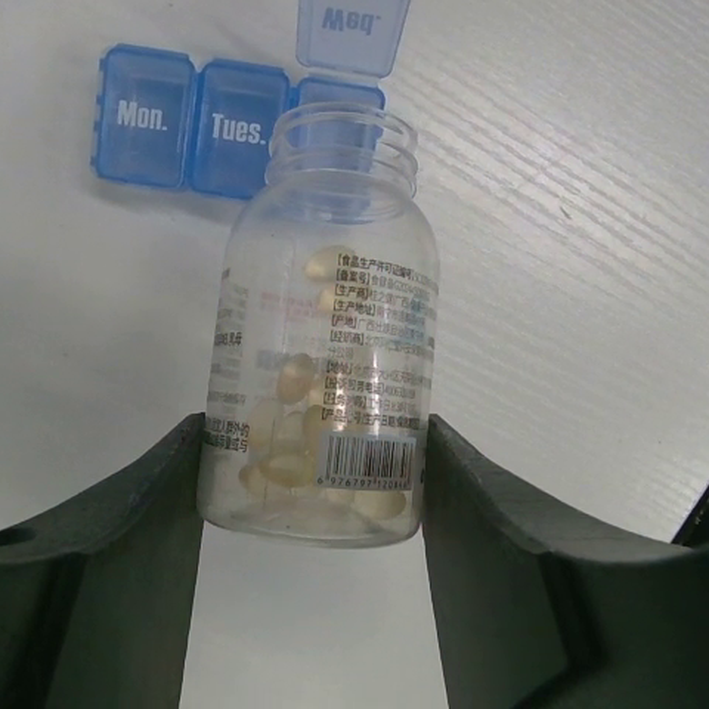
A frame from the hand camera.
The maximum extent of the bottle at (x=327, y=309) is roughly 9.2 centimeters.
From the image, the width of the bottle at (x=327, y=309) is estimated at 4.7 centimeters.
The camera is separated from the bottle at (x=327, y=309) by 11.4 centimeters.
